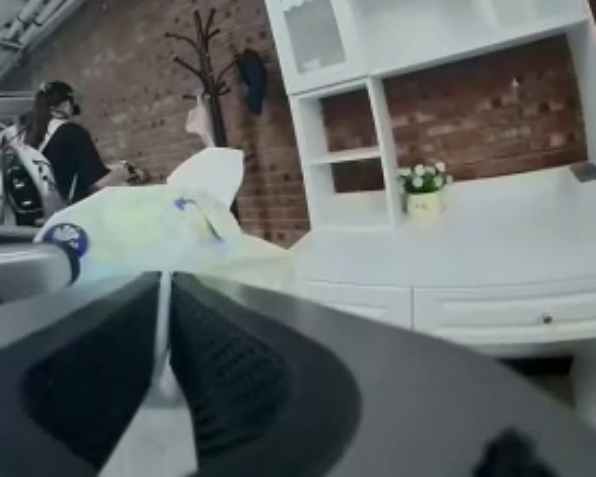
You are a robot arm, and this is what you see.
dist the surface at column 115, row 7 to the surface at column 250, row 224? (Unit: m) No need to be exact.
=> roughly 1.8 m
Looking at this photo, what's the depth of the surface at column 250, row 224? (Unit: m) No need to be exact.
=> roughly 1.8 m
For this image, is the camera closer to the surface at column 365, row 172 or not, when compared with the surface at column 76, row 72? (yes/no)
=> yes
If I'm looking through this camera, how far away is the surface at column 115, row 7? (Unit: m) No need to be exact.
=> roughly 1.7 m
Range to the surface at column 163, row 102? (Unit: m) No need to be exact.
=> roughly 1.8 m
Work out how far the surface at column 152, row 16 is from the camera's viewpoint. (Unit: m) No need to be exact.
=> roughly 1.6 m
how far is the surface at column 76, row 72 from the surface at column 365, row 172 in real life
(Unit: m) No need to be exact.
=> roughly 2.4 m
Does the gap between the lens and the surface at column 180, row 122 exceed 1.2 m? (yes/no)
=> yes
